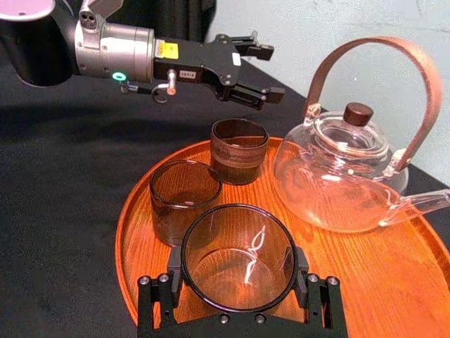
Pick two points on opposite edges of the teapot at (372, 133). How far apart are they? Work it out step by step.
Actual size ≈ 13.8 cm
Edge pixels: (283, 140), (429, 129)
Apparent size = sqrt((429 - 283)^2 + (140 - 129)^2) = 146 px
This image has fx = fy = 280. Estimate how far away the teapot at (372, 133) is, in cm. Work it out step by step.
Depth = focal length * actual size / apparent size = 280 * 13.8 / 146 = 26.5 cm
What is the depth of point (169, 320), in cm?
13.7
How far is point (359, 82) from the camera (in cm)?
49.9
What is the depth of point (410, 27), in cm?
40.4
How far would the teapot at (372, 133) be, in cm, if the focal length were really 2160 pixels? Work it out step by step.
Depth = focal length * actual size / apparent size = 2160 * 13.8 / 146 = 204.2 cm
